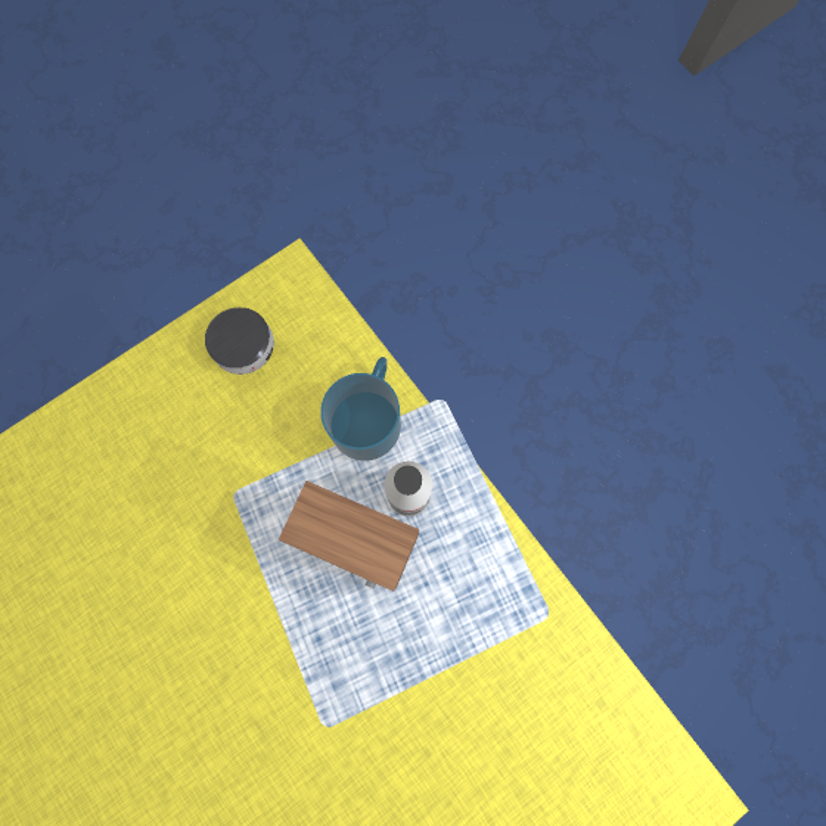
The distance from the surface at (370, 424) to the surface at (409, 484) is 17.8 cm.
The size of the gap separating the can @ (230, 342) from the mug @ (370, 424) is 11.3 cm.
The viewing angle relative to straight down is 14 deg.
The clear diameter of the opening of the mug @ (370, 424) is 8.9 cm.
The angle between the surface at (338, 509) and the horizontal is 0 deg.
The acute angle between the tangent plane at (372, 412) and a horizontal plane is 0 deg.
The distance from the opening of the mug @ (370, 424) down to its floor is 7.4 cm.
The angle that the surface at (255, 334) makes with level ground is 0 deg.
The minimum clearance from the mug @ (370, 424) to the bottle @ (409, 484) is 3.4 cm.
